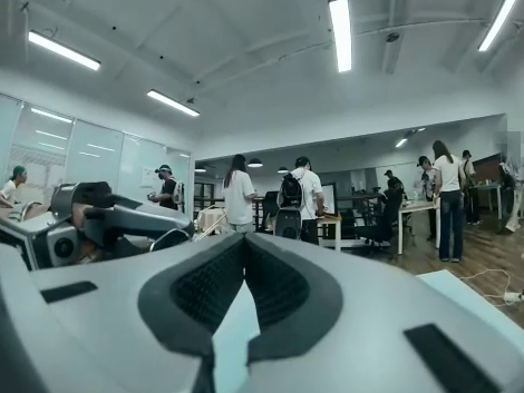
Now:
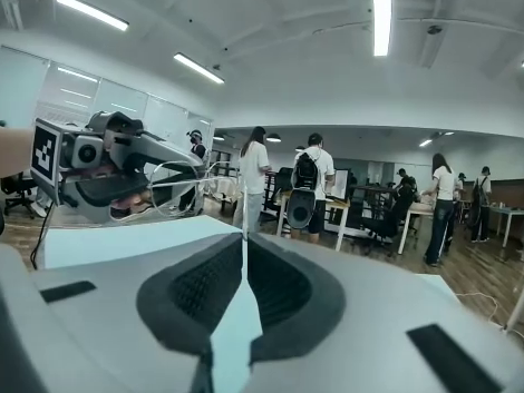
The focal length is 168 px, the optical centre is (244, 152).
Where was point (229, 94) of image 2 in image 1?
[205, 125]
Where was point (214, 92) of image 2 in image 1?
[191, 126]
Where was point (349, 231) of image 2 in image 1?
[345, 242]
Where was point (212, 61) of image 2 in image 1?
[186, 95]
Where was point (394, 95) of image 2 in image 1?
[363, 105]
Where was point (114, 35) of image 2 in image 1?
[87, 74]
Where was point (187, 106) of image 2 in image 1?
[165, 141]
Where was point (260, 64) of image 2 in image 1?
[232, 93]
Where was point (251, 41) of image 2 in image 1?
[222, 73]
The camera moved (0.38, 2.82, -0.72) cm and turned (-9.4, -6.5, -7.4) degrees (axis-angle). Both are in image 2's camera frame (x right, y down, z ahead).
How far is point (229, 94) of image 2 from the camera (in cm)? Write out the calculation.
Match in image 1: (205, 125)
Lens distortion: small
Without the rotation = (205, 125) rotated by (9.4, 6.5, 7.4) degrees = (229, 93)
Parallax in y = 93 - 94 = -1 px, too small to triangulate
Depth by eye: about 516.7 cm
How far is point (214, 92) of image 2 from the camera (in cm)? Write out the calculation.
Match in image 1: (191, 126)
Lens distortion: small
Without the rotation = (191, 126) rotated by (9.4, 6.5, 7.4) degrees = (215, 92)
Parallax in x = 215 - 214 = 1 px, too small to triangulate
Depth by eye: about 532.1 cm
